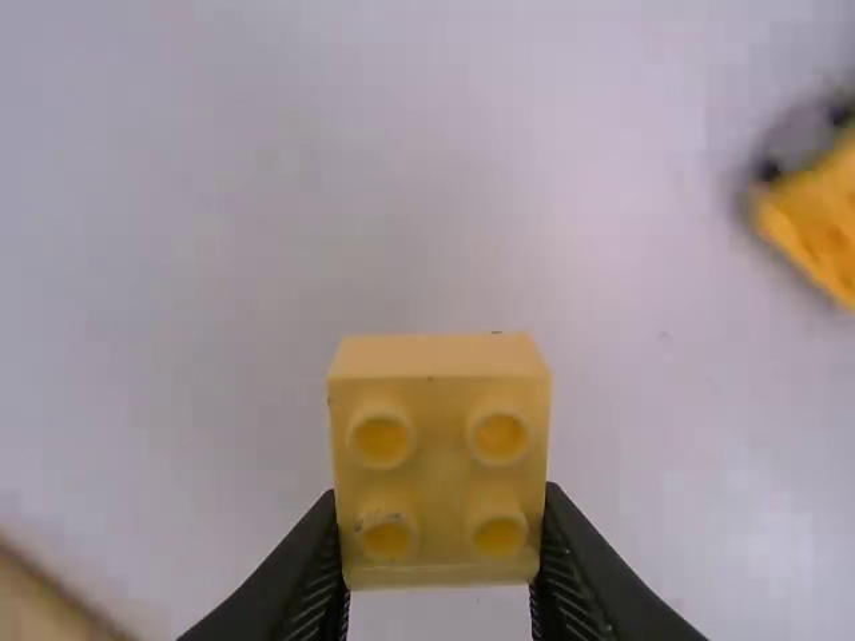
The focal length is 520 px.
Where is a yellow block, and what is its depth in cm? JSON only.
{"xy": [441, 417], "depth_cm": 8.0}
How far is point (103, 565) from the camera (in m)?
0.224
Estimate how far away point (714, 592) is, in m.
0.204
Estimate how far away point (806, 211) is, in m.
0.145
